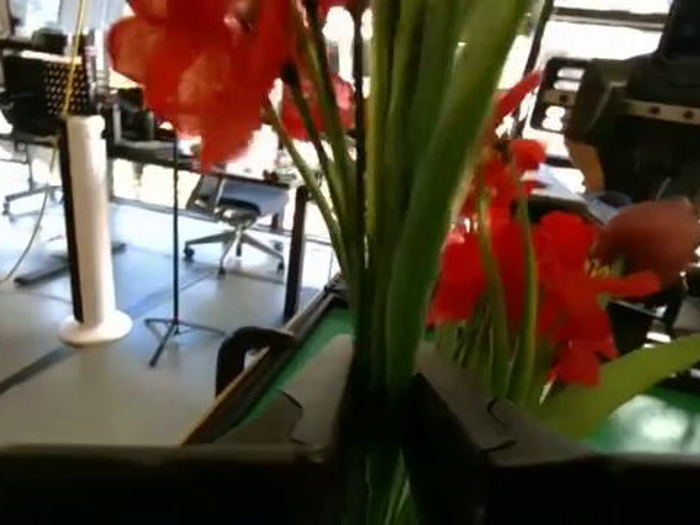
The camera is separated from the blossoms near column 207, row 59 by 8.8 cm.
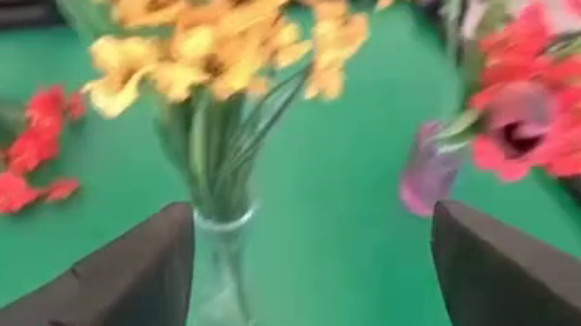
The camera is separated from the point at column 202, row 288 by 45.3 cm.
